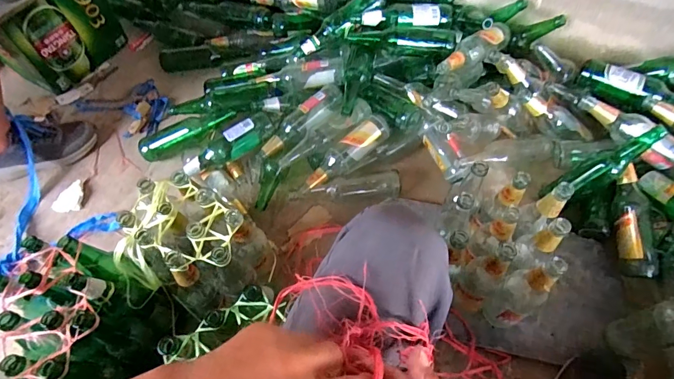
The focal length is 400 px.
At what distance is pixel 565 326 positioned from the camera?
77.9cm

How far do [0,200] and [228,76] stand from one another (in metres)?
0.64

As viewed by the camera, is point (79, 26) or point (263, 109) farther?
point (79, 26)

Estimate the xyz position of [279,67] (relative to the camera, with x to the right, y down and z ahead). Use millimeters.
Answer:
(-157, -332, 1074)

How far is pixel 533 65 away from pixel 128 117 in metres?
1.05

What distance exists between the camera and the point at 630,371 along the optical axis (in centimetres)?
72.8

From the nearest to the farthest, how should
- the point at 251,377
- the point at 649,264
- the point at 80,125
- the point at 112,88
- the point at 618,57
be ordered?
the point at 251,377 < the point at 649,264 < the point at 618,57 < the point at 80,125 < the point at 112,88

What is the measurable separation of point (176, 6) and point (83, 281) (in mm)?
955

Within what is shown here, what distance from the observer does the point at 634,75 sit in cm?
83.6

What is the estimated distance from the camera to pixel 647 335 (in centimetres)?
76.5

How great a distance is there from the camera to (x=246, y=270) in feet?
2.25

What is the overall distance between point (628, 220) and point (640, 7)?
0.45 m

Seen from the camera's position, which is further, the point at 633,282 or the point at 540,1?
the point at 540,1

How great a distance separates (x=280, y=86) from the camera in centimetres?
102.6

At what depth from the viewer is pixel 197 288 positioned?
27.19 inches

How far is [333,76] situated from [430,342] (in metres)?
0.79

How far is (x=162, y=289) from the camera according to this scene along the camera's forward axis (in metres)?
0.76

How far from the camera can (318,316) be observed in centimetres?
37.3

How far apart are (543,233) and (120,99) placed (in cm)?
113.1

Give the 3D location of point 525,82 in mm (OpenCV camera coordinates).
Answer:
(433, -245, 909)

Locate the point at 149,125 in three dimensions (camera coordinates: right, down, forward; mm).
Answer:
(-507, -172, 1068)

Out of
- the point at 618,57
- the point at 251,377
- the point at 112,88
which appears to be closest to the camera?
the point at 251,377
